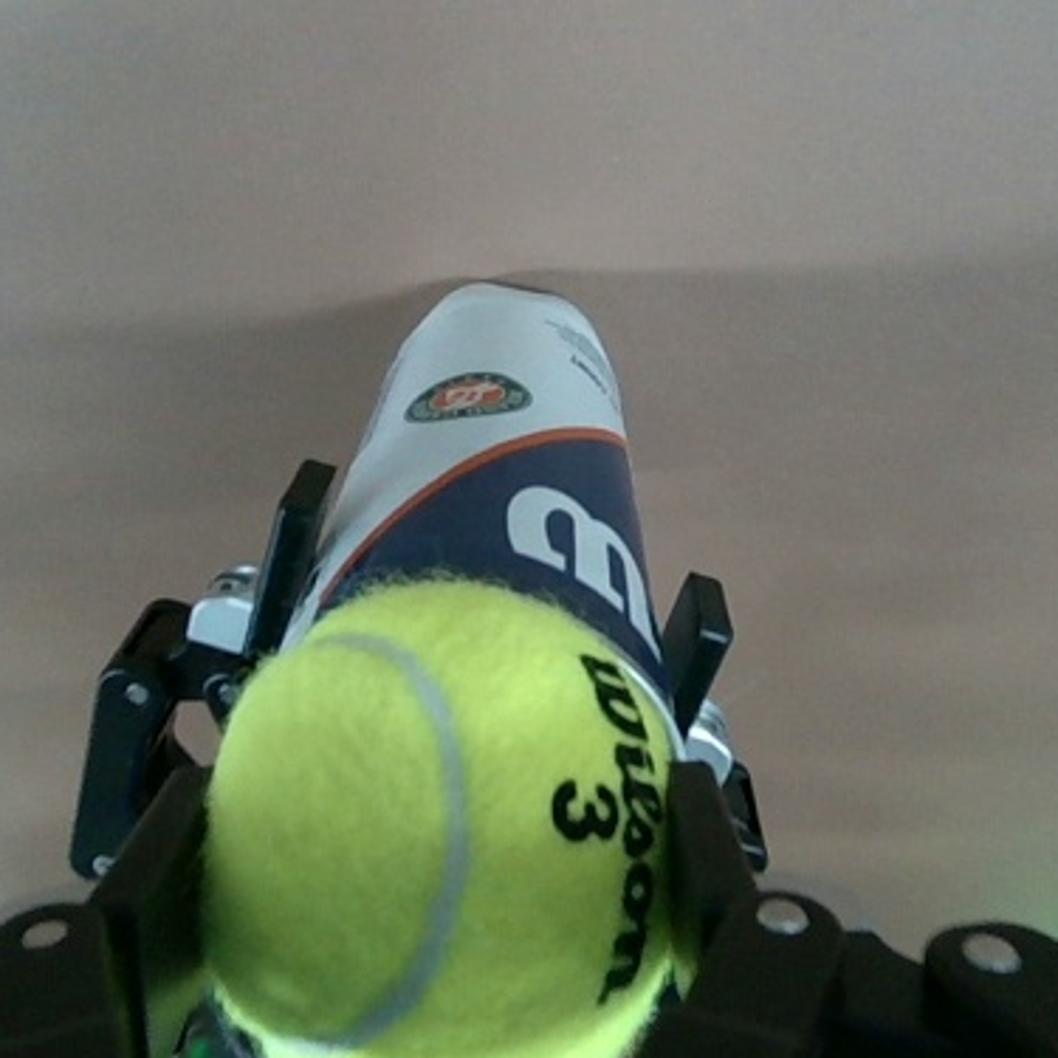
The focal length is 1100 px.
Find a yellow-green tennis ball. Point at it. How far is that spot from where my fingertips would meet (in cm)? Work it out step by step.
Where the fingertips would meet: at (442, 808), depth ≈ 16.4 cm
Yellow-green tennis ball: at (435, 794), depth ≈ 12.3 cm
Ahead = object depth - fingertip depth = 12.3 - 16.4 = -4.1 cm
Right of the fingertips ≈ 0.2 cm
Down from the fingertips ≈ -1.6 cm
Distance = √(ahead² + right² + down²) = √((-4.1)² + 0.2² + (-1.6)²) = 4.4 cm
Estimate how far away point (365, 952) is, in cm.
12.0
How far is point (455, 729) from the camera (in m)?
0.13
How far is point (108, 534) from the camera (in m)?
0.42
